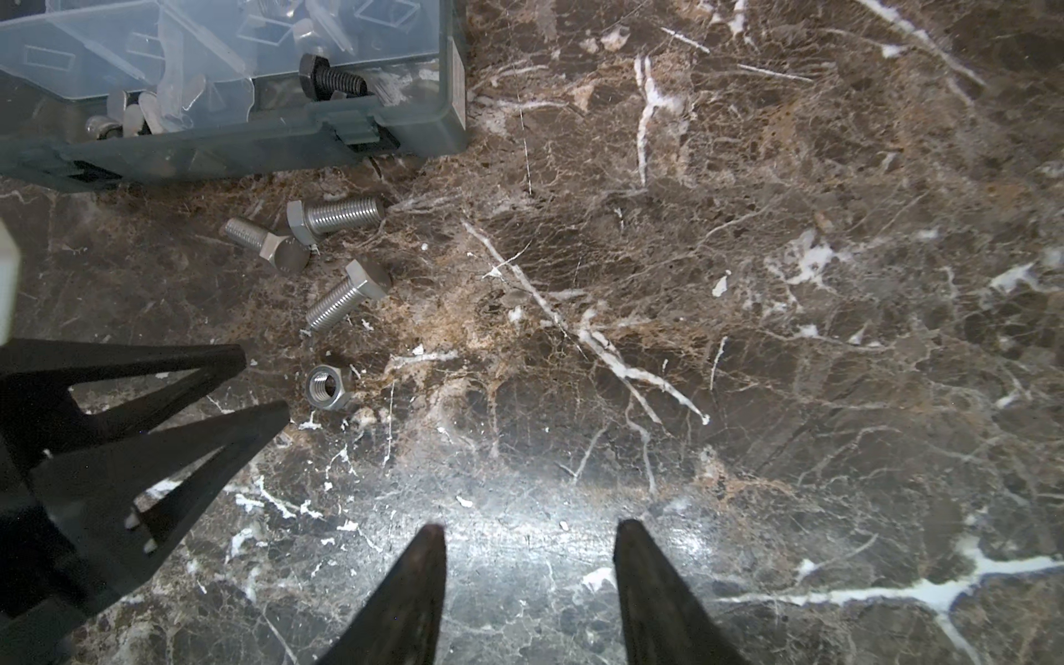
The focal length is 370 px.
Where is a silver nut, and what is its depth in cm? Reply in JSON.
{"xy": [327, 393], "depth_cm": 22.7}
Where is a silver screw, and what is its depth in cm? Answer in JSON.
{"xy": [367, 282], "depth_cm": 20.6}
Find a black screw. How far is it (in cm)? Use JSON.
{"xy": [323, 79], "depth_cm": 22.2}
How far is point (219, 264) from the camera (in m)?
0.24
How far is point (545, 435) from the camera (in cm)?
21.1
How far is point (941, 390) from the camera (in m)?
0.19
